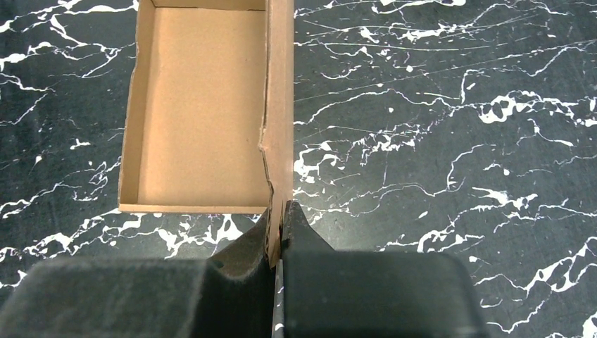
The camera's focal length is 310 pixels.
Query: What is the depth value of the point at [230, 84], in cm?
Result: Roughly 28.0 cm from the viewpoint.
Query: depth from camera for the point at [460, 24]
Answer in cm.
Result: Approximately 31.5 cm.
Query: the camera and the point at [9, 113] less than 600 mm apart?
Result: Yes
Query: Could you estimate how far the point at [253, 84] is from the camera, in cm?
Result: Looks like 28.2 cm.
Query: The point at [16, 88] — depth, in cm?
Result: 26.7 cm from the camera.
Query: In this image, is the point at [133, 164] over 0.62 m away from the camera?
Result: No
